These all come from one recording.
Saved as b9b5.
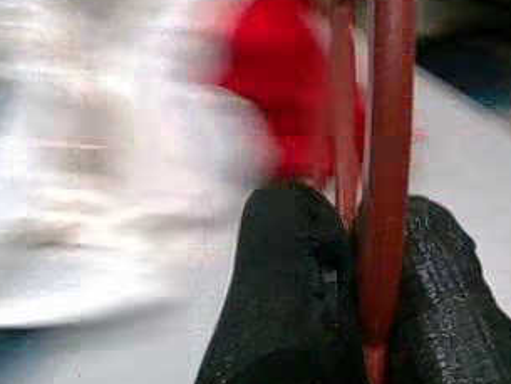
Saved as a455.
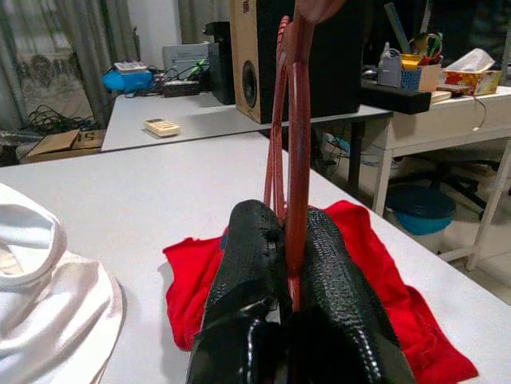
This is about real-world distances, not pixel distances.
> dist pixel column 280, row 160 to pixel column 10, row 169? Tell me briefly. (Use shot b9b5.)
Estimated: 12.8 cm.
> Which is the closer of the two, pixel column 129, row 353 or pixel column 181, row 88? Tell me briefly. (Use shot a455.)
pixel column 129, row 353
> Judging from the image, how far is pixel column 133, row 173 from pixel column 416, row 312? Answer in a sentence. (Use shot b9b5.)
The distance is about 26.0 cm.
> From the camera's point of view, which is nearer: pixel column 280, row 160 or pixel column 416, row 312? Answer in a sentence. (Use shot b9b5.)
Pixel column 416, row 312 is in front.
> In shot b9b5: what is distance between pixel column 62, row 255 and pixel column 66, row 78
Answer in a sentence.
It comes to 10.8 cm.
